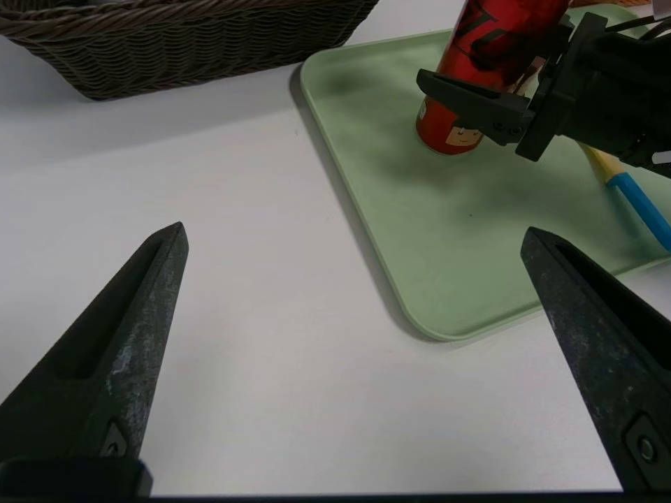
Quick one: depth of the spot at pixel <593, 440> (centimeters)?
I'd say 29.5 cm.
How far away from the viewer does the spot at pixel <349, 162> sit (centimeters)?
It's roughly 35.7 cm from the lens.
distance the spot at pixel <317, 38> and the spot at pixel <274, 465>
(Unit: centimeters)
I'd say 32.1 cm.
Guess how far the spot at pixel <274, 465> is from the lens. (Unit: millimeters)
259 mm, roughly.
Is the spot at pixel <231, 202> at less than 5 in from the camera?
No.
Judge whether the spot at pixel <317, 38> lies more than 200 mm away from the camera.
Yes.
